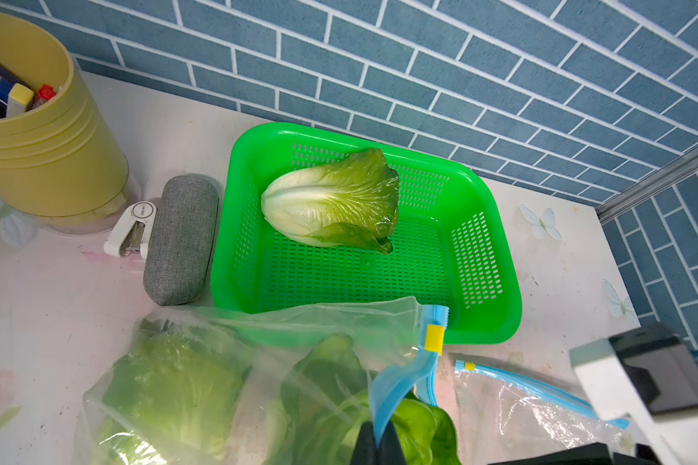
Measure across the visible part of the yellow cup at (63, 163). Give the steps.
Actual span ≈ 16.8 cm
Edges: (63, 45), (63, 232)
Span in the image = 232 - 45 = 187 px
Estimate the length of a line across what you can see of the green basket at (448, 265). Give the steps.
Actual span ≈ 36.0 cm
Edges: (222, 211), (510, 255)
Span in the image = √((510 - 222)² + (255 - 211)²) = 291 px
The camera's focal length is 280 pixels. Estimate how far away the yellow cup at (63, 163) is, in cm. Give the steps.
Depth = focal length × actual span / span in the image = 280 × 16.8 / 187 = 25.2 cm
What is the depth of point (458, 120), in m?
0.497
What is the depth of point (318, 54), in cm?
40.0
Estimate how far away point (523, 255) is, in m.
0.569
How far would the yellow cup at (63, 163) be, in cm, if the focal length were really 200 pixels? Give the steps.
Depth = focal length × actual span / span in the image = 200 × 16.8 / 187 = 18.0 cm
